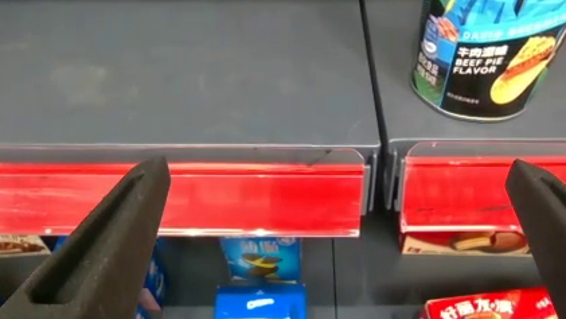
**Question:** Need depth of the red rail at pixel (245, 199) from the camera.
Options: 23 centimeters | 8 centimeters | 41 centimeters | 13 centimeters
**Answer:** 23 centimeters

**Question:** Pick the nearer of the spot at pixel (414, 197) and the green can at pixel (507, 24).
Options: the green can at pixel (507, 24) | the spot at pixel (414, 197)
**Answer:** the green can at pixel (507, 24)

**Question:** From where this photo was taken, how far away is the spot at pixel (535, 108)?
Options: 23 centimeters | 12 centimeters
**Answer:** 23 centimeters

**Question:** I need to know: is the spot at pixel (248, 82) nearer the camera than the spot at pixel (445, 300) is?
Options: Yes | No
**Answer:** Yes

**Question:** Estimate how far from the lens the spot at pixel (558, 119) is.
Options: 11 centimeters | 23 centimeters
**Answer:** 23 centimeters

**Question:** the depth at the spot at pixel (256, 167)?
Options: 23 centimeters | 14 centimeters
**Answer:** 23 centimeters

